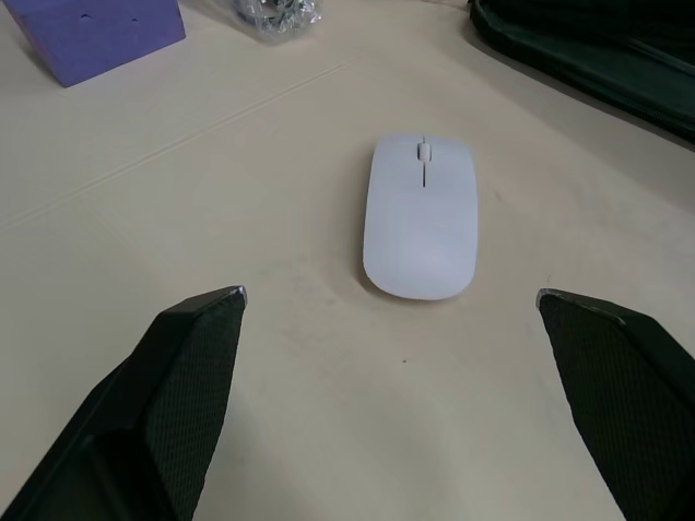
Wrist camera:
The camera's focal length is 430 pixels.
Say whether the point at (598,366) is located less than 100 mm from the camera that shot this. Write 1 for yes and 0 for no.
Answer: 1
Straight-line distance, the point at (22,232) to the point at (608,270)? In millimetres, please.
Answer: 317 mm
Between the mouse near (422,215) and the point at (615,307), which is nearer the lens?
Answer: the point at (615,307)
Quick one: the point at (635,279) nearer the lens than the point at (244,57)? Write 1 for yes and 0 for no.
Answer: 1
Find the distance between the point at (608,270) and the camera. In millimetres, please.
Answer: 220 mm
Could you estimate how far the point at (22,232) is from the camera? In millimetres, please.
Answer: 236 mm
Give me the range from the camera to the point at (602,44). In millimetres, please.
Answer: 289 mm
